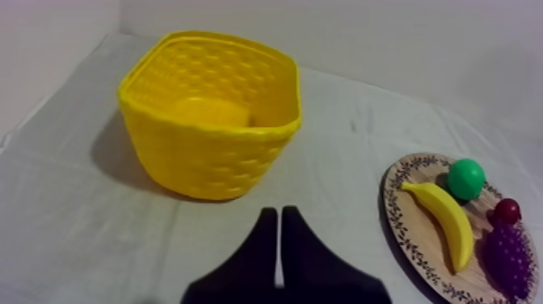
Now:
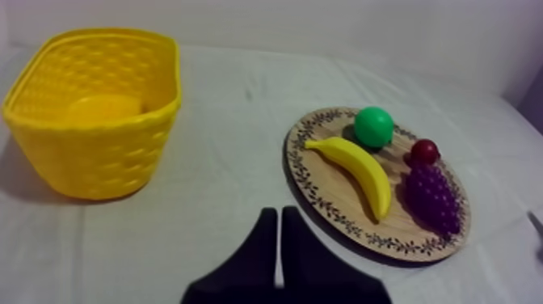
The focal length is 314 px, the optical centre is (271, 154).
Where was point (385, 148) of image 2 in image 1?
[471, 202]
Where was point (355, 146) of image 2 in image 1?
[448, 196]
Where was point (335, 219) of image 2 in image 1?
[418, 263]
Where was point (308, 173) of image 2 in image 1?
[400, 213]
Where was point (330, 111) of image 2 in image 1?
[427, 156]
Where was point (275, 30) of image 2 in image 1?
[385, 66]
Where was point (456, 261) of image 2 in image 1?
out of view
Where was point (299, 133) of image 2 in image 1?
[397, 172]
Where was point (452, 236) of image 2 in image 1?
[518, 301]
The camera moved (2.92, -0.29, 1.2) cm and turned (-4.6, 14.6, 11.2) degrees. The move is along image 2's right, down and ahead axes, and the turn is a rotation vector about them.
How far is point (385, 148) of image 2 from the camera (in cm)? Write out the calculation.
Match in image 1: (471, 202)
Lens distortion: too large to triangulate
Estimated depth ≈ 51.9 cm
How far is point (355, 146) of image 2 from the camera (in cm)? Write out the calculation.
Match in image 1: (448, 196)
Lens distortion: too large to triangulate
Estimated depth ≈ 43.8 cm
